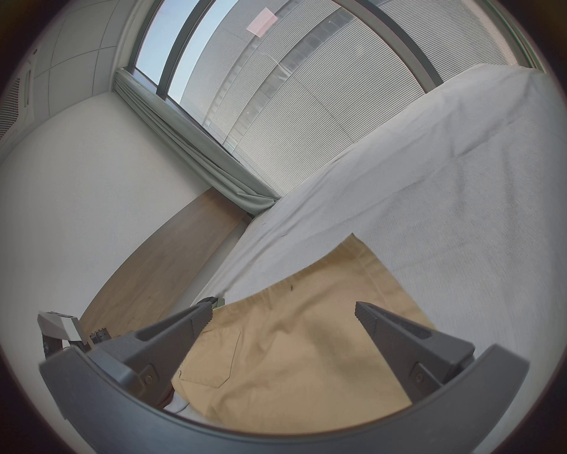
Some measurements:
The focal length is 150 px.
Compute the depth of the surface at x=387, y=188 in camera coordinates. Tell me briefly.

Maybe 25 cm.

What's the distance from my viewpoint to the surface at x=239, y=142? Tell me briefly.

Its depth is about 107 cm.

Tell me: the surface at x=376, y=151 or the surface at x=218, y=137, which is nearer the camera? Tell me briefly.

Should be the surface at x=376, y=151.

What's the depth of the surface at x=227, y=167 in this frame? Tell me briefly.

The depth is 110 cm.

